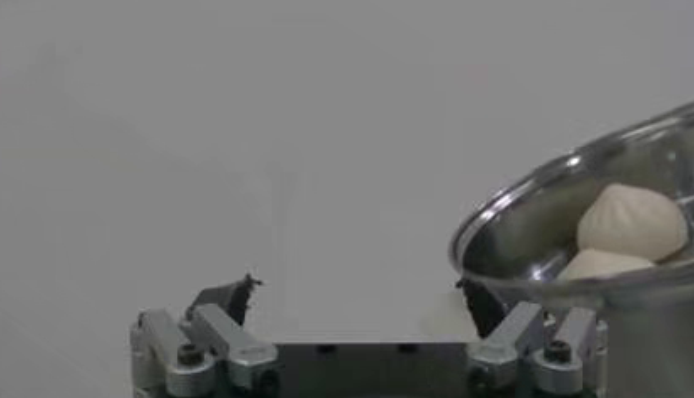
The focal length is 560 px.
> From this vantage point, how far off is the spot at pixel [2, 181]? In inches, please. Tell me briefly.
That's 22.4 inches.
> What's farther from the viewpoint: the spot at pixel [284, 277] or the spot at pixel [644, 245]? Tell me briefly.
The spot at pixel [284, 277] lies farther out.
> I want to know how far the spot at pixel [46, 279] is from the camera. In inches, please. Tell me briefly.
The depth is 23.2 inches.
